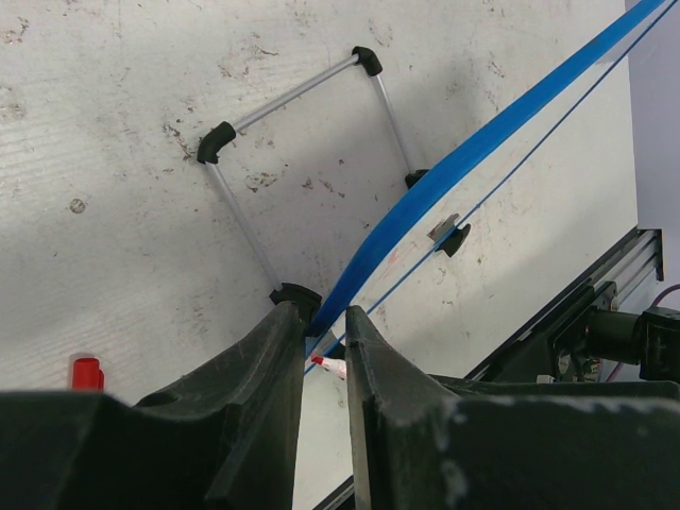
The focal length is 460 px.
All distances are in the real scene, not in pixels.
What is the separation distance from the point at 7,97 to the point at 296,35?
165 mm

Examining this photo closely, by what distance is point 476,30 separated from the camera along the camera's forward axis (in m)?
0.41

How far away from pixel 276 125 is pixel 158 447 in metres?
0.26

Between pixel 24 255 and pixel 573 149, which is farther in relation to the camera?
pixel 573 149

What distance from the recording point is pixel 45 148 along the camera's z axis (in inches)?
8.08

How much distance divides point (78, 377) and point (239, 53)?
0.630 feet

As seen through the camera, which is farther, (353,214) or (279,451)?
(353,214)

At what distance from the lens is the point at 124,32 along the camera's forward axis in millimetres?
224

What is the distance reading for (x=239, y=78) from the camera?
265mm

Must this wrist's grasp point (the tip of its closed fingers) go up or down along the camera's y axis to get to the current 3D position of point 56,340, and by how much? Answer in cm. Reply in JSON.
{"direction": "down", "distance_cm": 2.1}

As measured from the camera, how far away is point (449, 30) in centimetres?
38.9

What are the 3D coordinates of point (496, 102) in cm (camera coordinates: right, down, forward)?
(15.0, -14.5, 43.9)

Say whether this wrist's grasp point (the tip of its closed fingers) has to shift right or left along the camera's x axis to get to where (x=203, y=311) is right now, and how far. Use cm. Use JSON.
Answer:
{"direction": "left", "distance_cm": 7.1}

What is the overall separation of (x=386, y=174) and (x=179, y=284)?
175 mm

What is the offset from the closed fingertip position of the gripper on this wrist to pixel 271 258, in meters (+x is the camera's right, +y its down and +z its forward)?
(-0.037, -0.016, 0.137)

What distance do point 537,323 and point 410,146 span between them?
283 millimetres

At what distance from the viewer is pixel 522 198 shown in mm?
482

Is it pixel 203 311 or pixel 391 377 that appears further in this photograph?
pixel 203 311

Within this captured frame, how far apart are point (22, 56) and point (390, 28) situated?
0.794 feet

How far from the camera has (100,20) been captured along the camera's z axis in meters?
0.22

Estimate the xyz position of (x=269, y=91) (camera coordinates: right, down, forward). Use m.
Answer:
(-0.043, -0.099, 0.279)

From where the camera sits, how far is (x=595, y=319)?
572mm

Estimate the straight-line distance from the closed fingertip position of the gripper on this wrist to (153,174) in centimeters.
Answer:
14.0

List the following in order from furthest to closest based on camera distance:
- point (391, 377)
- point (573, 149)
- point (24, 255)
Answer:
point (573, 149) > point (24, 255) > point (391, 377)

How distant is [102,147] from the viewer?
221mm

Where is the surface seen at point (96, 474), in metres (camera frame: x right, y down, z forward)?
(-0.018, 0.016, 0.033)

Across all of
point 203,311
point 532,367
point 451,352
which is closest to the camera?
point 203,311
